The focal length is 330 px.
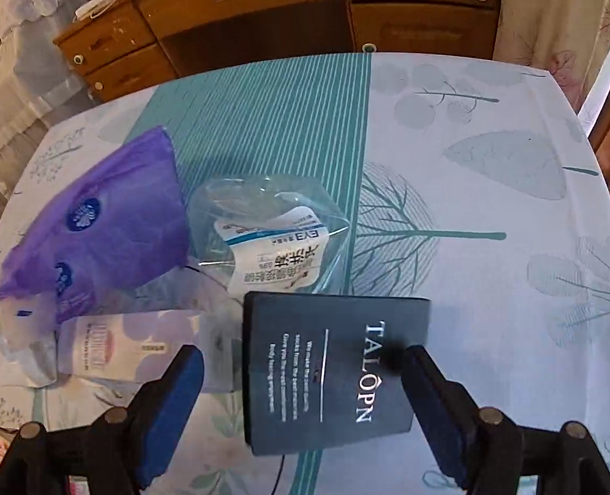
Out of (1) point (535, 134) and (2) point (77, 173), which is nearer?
(1) point (535, 134)

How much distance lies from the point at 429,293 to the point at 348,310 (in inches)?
2.33

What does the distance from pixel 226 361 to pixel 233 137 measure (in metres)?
0.163

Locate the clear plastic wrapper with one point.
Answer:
(270,227)

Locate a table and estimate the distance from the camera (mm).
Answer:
(488,153), 179 mm

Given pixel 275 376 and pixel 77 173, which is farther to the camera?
pixel 77 173

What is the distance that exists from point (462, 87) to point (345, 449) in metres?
0.254

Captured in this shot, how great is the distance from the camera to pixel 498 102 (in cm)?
19.7

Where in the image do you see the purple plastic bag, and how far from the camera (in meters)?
(105, 222), 0.163 meters

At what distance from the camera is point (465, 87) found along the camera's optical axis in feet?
0.685

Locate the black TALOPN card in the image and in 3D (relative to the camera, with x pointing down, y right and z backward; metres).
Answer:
(333,370), at (0.044, 0.011, -0.111)

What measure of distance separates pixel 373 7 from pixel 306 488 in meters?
0.776

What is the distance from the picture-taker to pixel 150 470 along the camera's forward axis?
5.9 centimetres

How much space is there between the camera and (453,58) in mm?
228

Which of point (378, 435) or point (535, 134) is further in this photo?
point (535, 134)

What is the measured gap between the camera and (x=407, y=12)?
540 millimetres

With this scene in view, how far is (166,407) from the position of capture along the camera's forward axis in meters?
0.076

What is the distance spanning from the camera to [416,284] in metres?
0.155

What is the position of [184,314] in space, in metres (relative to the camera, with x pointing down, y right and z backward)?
(0.030, -0.054, -0.137)

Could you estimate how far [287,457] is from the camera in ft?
0.428

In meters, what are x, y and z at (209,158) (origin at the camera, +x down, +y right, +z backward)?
(-0.066, -0.070, -0.227)
